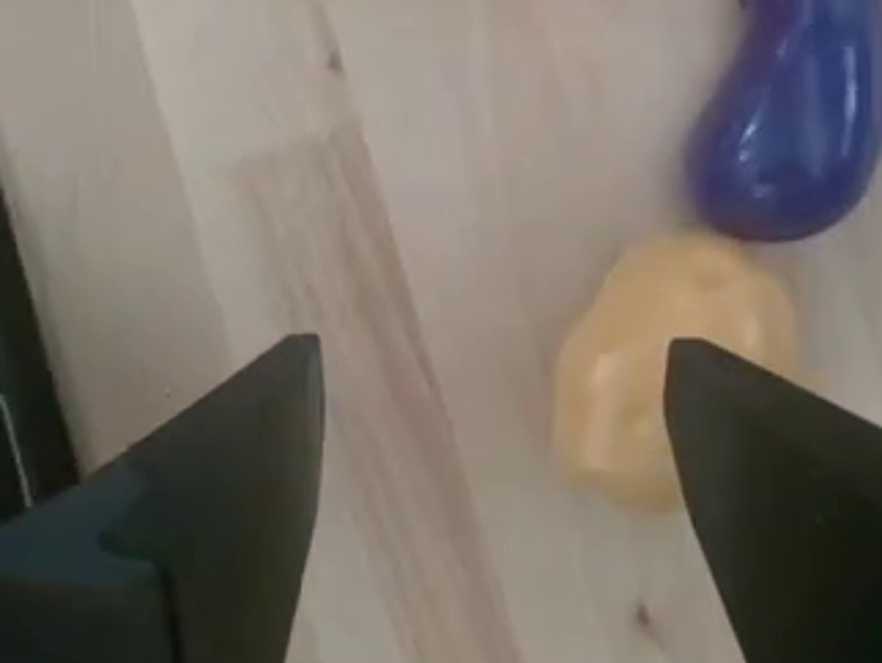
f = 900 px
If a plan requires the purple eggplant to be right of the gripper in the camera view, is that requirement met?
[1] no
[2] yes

[2] yes

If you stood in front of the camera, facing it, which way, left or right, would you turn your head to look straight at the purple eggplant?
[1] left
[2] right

[1] left

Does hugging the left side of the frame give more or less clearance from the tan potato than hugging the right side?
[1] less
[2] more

[2] more

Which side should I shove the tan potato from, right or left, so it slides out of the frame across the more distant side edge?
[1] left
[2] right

[2] right

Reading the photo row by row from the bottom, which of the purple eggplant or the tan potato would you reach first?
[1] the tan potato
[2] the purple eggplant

[1] the tan potato

